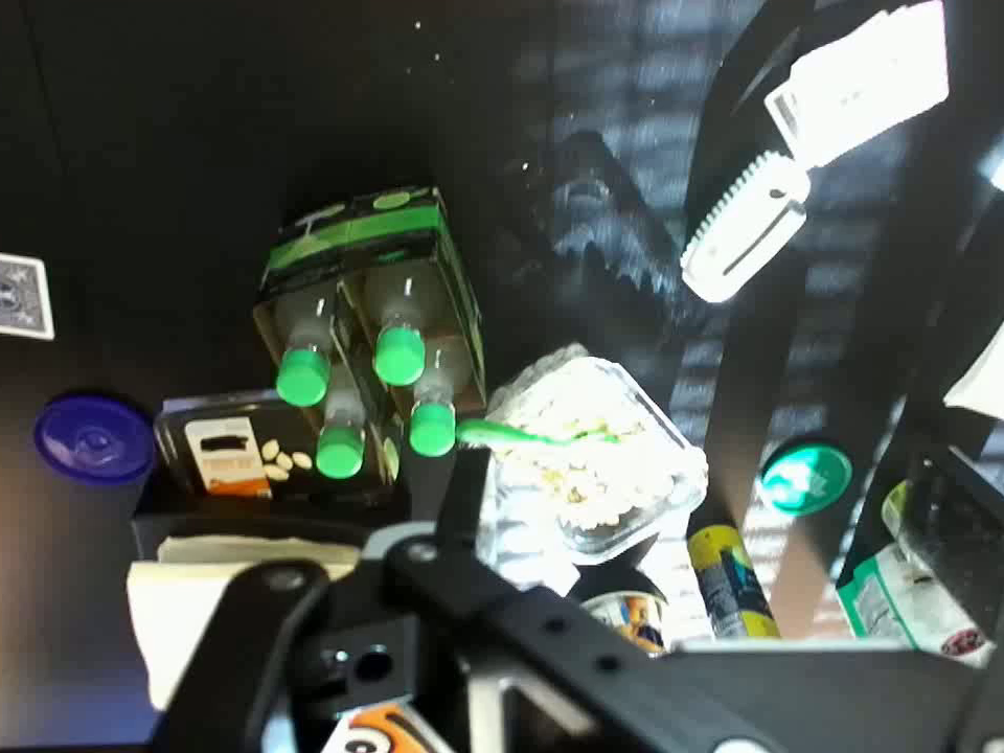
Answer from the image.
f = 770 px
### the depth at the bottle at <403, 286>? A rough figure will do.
445 mm

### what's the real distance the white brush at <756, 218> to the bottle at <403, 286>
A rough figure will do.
239 mm

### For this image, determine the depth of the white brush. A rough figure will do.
514 mm

